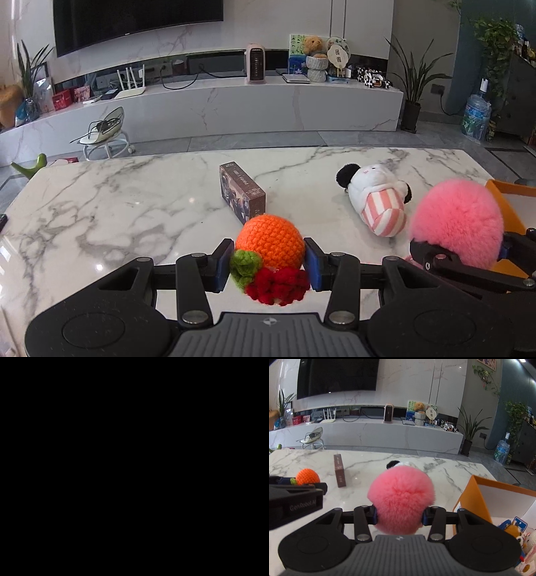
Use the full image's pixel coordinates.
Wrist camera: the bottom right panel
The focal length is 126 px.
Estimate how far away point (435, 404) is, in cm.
149.3
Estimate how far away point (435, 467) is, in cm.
45.6
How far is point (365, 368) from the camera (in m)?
1.07
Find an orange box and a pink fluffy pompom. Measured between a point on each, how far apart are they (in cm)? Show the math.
Orange box: at (474, 499), depth ≈ 18.5 cm
Pink fluffy pompom: at (400, 497), depth ≈ 9.6 cm
Gap across the image ≈ 13.0 cm
Depth gap = 18.5 − 9.6 = 8.9 cm
Distance = √(gap across the image² + depth gap²) = √(13.0² + 8.9²) = 15.8 cm
